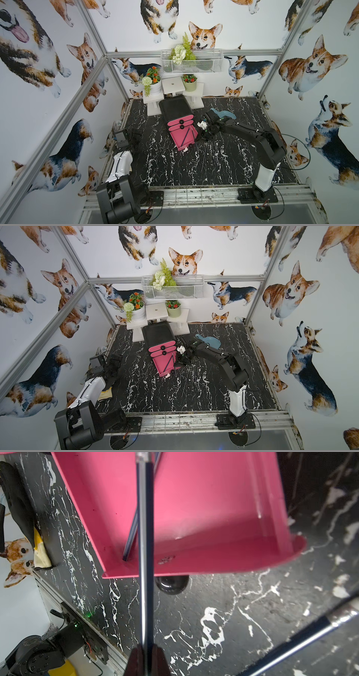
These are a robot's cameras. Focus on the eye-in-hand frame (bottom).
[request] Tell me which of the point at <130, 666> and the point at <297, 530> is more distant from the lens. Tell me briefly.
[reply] The point at <297, 530>, by depth.
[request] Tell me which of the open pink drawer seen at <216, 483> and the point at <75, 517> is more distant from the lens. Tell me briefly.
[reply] The point at <75, 517>, by depth.
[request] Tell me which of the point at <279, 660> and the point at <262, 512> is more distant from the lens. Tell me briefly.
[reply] The point at <279, 660>, by depth.
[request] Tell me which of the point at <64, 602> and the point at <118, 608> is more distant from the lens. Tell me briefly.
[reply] The point at <64, 602>, by depth.
